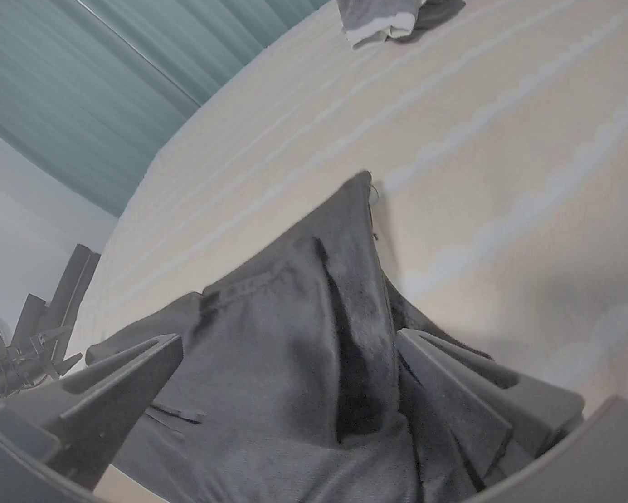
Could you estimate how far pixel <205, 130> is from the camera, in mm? Around 625 mm.
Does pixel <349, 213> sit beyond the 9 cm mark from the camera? Yes
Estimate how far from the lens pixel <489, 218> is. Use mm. 120 mm from the camera.
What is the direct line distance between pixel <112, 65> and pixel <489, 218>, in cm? It comes to 197.2 cm.
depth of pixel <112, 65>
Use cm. About 88.1 cm.
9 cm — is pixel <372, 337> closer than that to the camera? No
